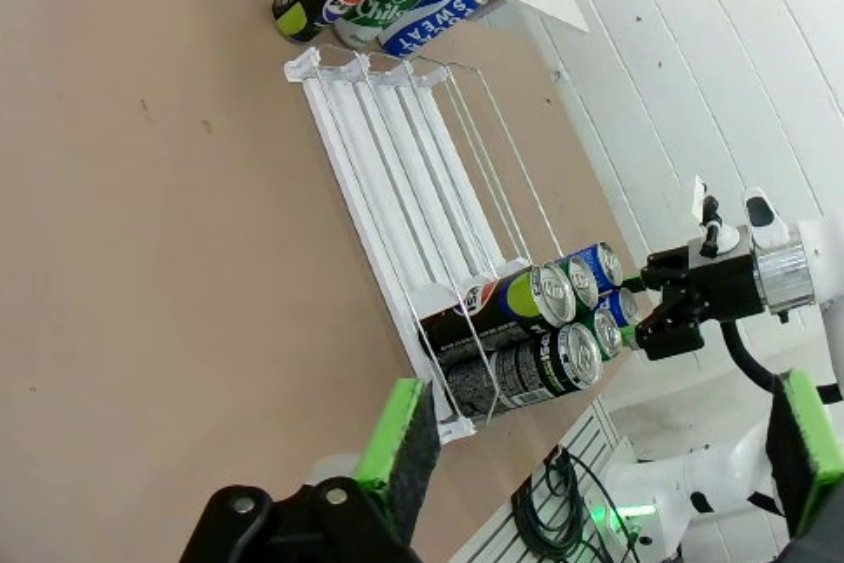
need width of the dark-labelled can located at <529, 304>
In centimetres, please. 5.4 cm
